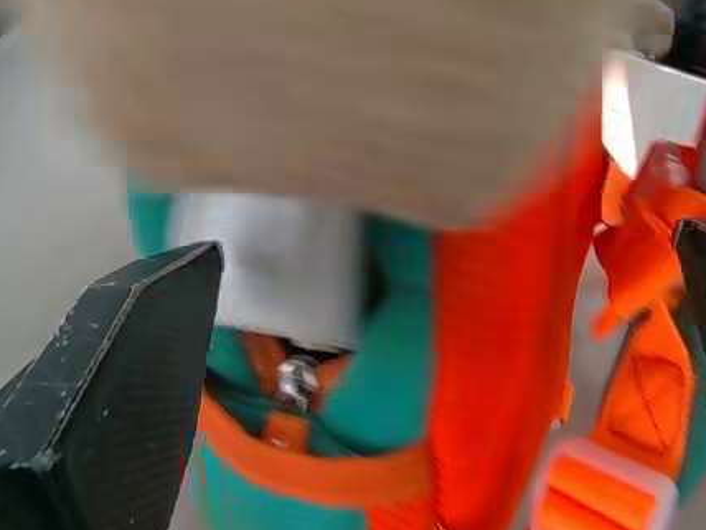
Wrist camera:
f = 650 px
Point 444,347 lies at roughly 4.6 in from the camera.
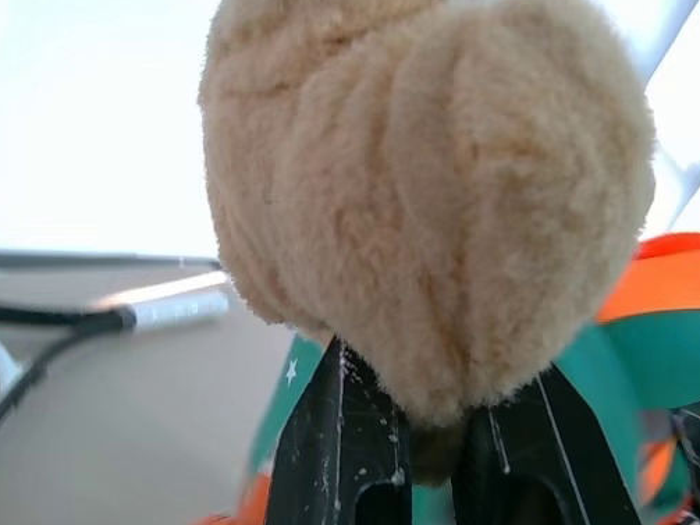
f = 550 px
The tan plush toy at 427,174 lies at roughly 2.3 in from the camera.
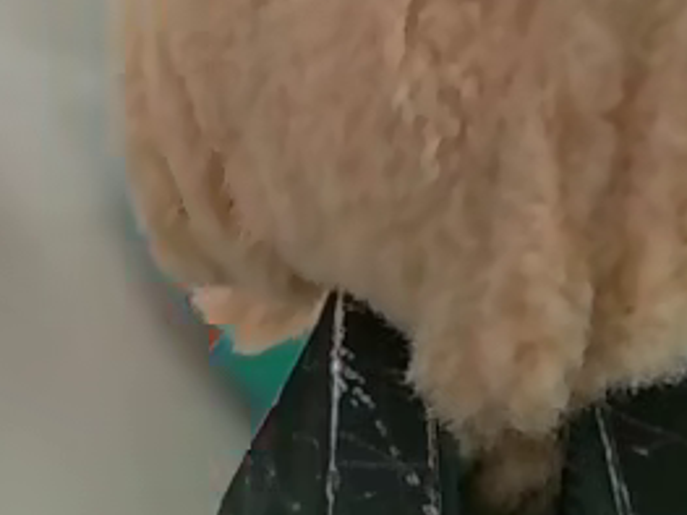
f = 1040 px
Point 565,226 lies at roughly 2.4 in from the camera.
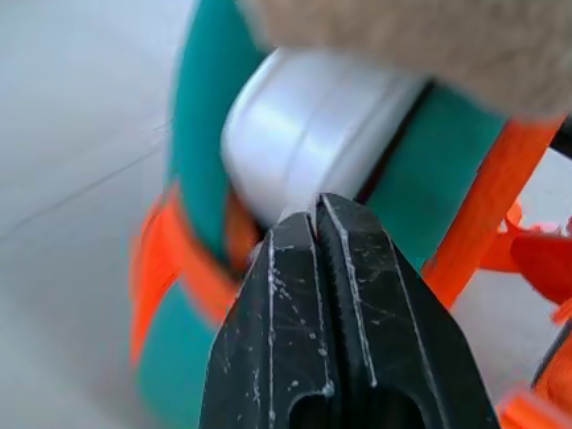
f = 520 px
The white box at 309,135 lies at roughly 3.9 in from the camera.
